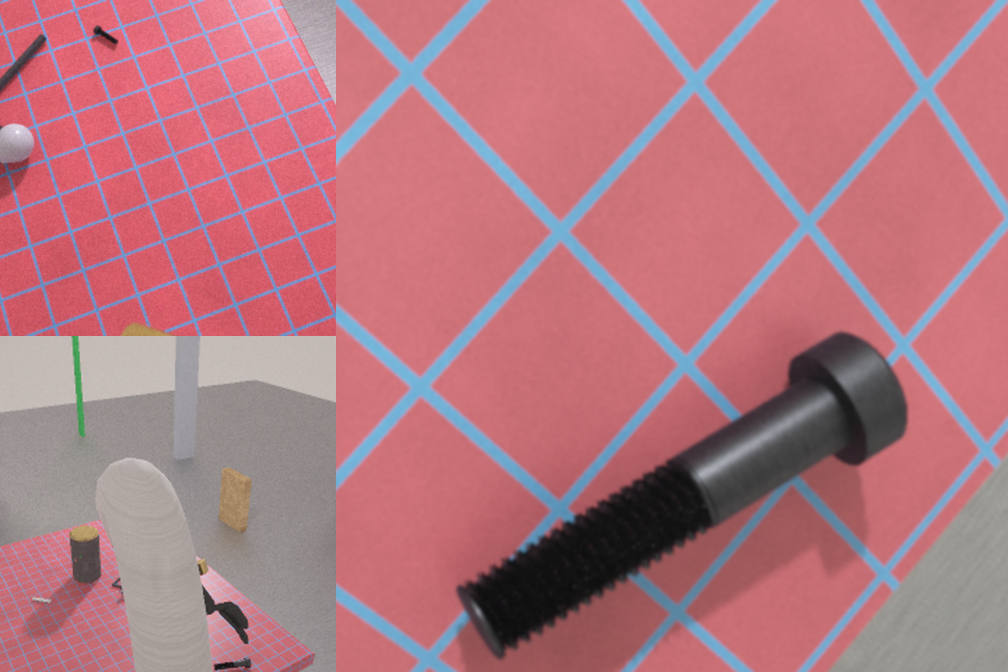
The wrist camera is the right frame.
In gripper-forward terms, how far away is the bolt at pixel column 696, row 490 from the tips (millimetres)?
43
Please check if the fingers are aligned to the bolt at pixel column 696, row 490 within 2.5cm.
yep
